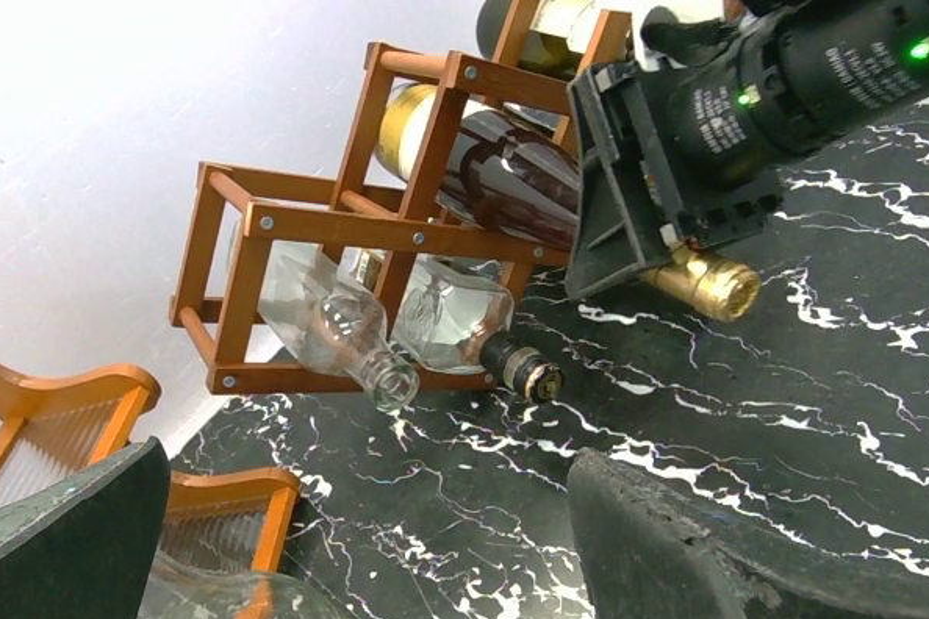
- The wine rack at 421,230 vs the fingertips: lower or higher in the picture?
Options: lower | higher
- higher
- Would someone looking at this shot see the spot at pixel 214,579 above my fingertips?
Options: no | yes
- no
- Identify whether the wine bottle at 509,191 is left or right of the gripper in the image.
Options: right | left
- right
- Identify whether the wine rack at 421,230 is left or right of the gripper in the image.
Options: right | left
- right
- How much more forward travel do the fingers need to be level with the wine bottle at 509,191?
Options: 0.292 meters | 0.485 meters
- 0.292 meters
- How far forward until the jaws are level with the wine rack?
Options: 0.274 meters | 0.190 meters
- 0.274 meters
